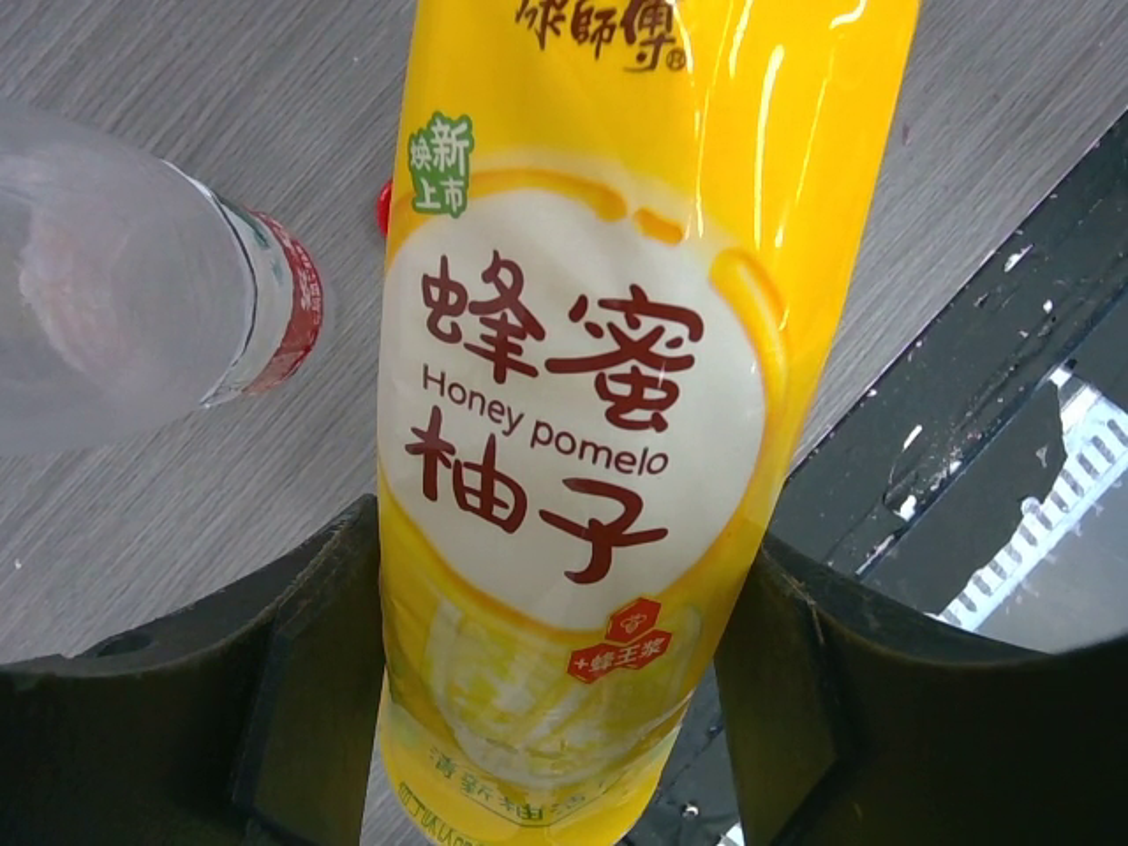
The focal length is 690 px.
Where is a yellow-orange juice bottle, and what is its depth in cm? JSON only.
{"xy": [637, 180], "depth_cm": 6.8}
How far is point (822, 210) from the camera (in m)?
0.07
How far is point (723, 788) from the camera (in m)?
0.33
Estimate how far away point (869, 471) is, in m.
0.32
